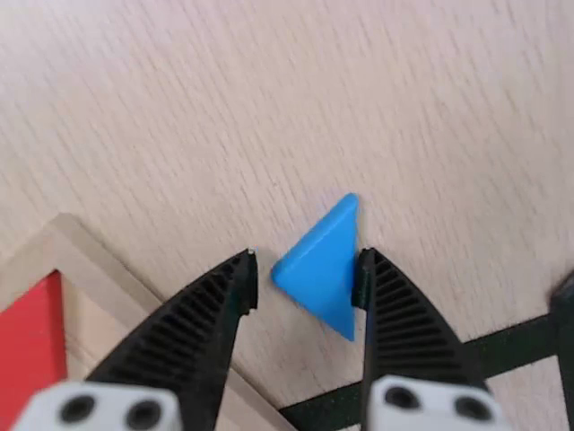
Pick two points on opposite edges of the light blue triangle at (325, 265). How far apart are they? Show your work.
Actual size ~ 2.5 cm
Edges: (275, 264), (354, 267)
Size in pixels = sqrt((354 - 275)**2 + (267 - 264)**2) = 79 px
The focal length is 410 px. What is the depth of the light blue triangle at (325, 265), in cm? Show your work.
Distance from the camera = focal length * actual size / size in pixels = 410 * 2.5 / 79 = 13.0 cm
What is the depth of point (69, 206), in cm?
11.9
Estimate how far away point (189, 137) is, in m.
0.116
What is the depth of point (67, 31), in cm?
10.6
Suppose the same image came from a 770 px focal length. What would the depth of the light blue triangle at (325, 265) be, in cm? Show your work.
Distance from the camera = focal length * actual size / size in pixels = 770 * 2.5 / 79 = 24.4 cm
